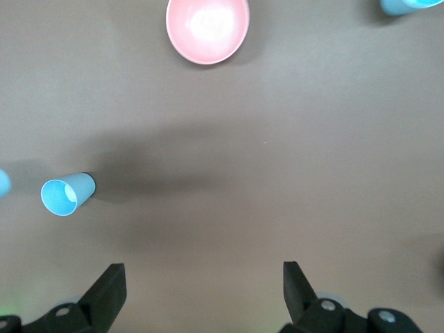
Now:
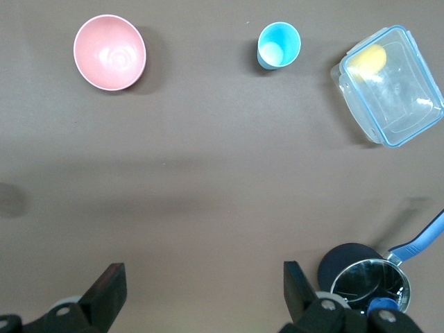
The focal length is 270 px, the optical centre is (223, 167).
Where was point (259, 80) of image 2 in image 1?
[382, 31]
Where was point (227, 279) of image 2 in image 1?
[336, 264]
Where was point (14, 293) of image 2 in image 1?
hidden
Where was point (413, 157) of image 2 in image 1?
out of view
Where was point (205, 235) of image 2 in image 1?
[311, 218]
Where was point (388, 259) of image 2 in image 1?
out of view
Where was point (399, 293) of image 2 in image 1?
out of view
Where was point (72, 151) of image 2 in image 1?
[166, 135]
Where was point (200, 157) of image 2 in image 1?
[307, 133]
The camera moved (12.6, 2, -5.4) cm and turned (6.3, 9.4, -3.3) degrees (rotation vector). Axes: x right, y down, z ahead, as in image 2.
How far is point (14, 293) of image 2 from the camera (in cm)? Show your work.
Match in image 1: hidden, so can't triangulate
Depth by eye ≈ 63.2 cm
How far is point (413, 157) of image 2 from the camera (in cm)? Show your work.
Match in image 1: out of view, so can't triangulate
Depth by eye ≈ 59.3 cm
